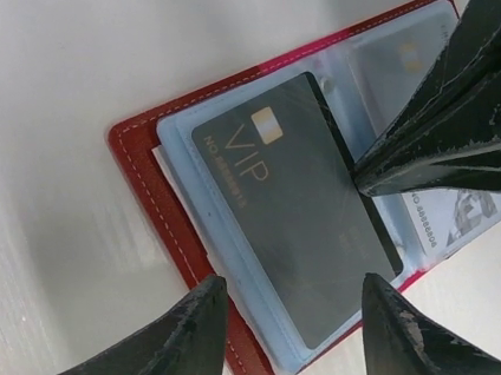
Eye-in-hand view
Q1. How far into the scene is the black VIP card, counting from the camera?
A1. 17.7 cm

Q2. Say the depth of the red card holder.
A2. 16.2 cm

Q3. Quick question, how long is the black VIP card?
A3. 8.6 cm

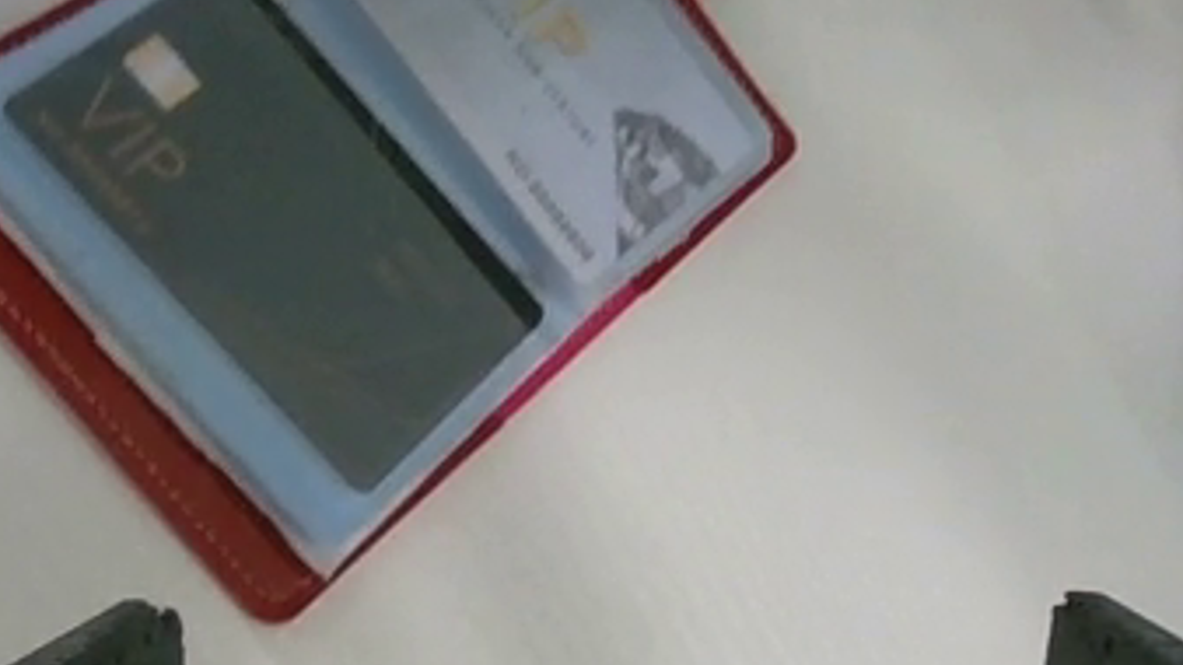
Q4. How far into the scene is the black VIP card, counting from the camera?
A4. 25.8 cm

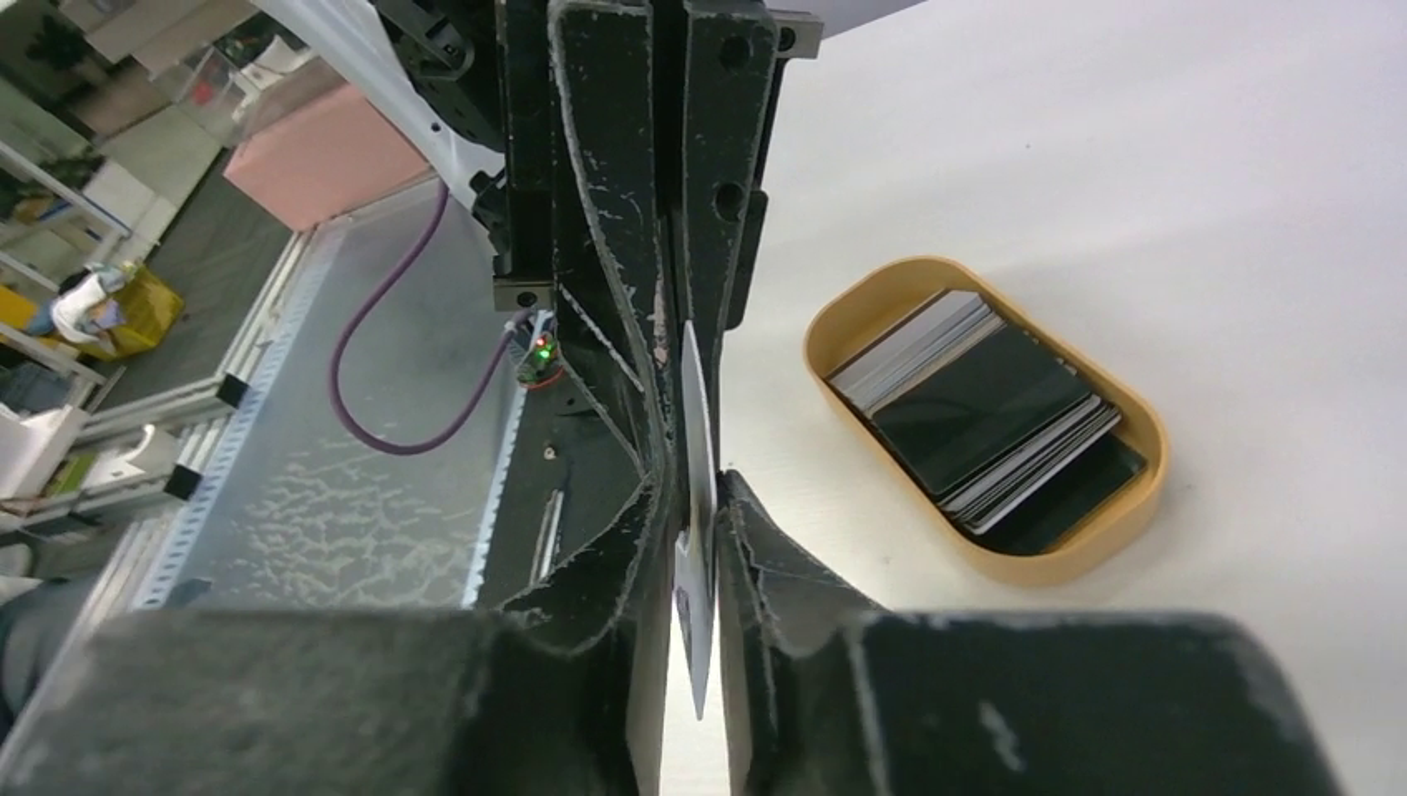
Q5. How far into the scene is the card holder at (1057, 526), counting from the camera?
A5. 32.5 cm

